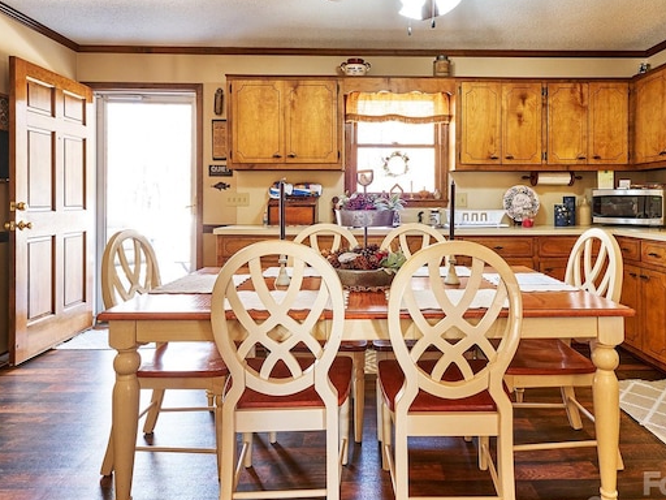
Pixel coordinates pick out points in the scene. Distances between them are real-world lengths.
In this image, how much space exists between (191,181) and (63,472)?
3089mm

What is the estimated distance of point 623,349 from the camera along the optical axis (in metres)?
3.80

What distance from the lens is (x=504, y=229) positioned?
13.5 feet

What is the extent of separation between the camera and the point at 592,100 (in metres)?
4.23

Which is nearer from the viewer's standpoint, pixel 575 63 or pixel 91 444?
pixel 91 444

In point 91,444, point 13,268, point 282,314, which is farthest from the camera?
point 13,268

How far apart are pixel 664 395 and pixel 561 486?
1348 mm

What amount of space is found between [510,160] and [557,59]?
108 cm

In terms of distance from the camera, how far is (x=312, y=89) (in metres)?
4.26

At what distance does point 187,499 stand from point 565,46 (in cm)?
438

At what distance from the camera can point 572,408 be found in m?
2.47

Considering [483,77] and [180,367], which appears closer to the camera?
[180,367]

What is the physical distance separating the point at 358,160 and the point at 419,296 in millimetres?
2876

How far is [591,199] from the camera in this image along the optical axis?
460 cm

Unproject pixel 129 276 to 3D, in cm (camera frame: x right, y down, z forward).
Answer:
(-90, 12, 237)

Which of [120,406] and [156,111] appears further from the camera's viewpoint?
[156,111]

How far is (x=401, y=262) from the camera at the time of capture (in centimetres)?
213

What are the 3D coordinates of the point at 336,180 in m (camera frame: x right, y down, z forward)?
(0.03, -0.63, 4.66)

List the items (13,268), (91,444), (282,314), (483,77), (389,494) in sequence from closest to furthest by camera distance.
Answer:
1. (282,314)
2. (389,494)
3. (91,444)
4. (13,268)
5. (483,77)

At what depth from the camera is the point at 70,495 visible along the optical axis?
2.07 meters

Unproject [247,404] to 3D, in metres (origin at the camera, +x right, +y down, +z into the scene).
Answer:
(-0.26, 0.48, 1.66)

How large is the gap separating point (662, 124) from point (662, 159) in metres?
0.27

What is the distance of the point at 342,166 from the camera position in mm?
4363
